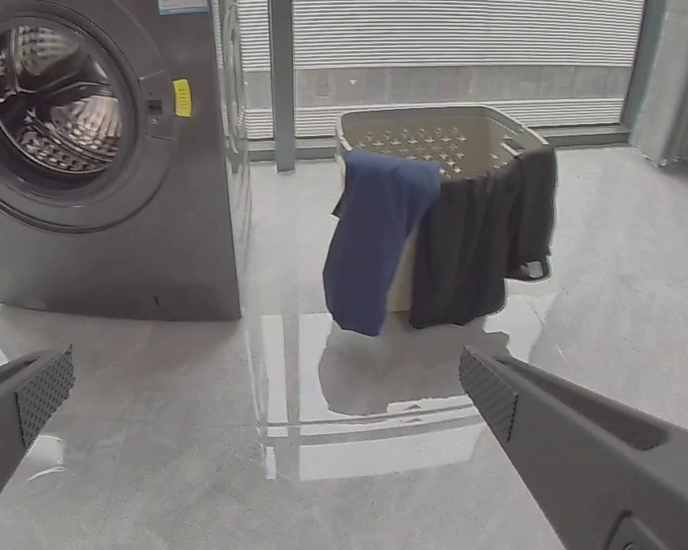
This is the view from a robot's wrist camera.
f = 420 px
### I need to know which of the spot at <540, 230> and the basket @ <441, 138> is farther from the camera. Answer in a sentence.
Of the spot at <540, 230> and the basket @ <441, 138>, the one with the larger depth is the basket @ <441, 138>.

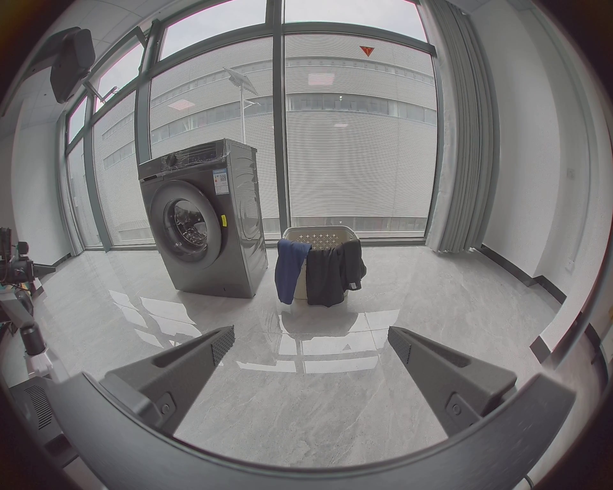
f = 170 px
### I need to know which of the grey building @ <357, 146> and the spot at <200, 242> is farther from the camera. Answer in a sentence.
Of the grey building @ <357, 146> and the spot at <200, 242>, the one with the larger depth is the grey building @ <357, 146>.

